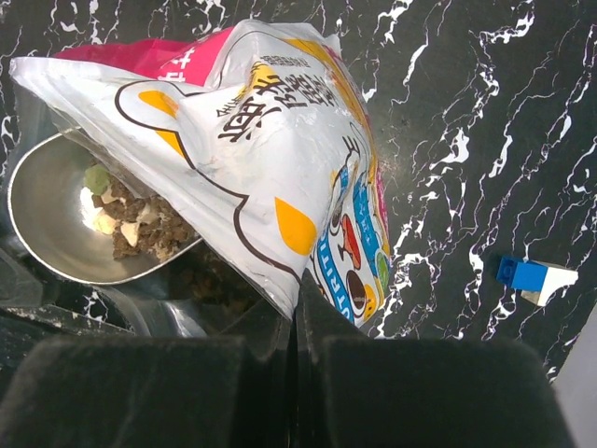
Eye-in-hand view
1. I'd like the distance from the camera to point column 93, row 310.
roughly 435 mm
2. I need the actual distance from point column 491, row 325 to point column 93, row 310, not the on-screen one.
roughly 496 mm
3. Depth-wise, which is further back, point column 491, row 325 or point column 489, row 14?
point column 491, row 325
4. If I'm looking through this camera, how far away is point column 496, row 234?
roughly 447 mm
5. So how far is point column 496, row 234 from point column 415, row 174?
roughly 130 mm
